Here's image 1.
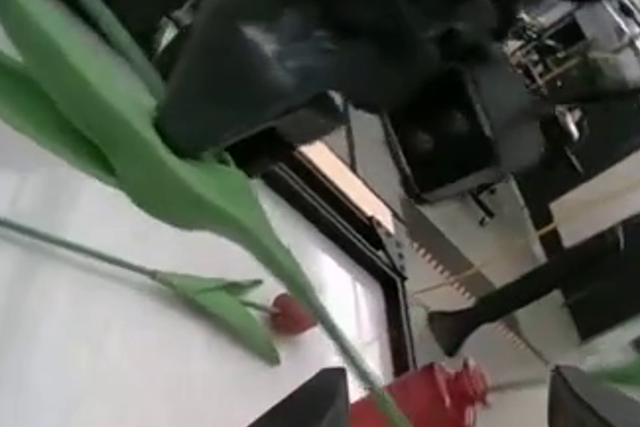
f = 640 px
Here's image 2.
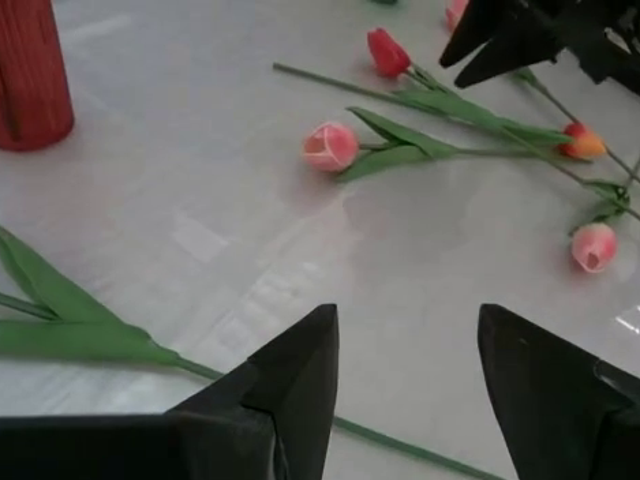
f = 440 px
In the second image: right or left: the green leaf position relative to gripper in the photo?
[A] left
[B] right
[A]

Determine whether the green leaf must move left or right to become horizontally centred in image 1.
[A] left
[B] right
[B]

